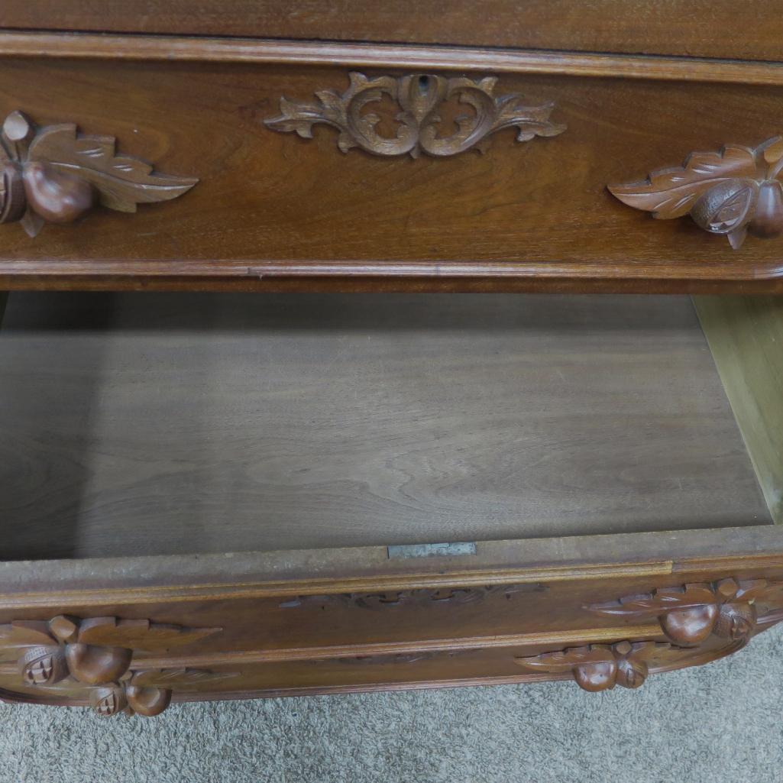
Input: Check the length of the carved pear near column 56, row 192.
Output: About 2.1 in
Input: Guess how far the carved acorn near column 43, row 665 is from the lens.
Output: About 32.4 in
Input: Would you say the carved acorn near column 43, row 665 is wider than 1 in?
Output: Yes
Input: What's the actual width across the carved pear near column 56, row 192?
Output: About 1.4 in
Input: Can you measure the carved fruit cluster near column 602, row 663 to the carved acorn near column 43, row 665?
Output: About 21.1 in
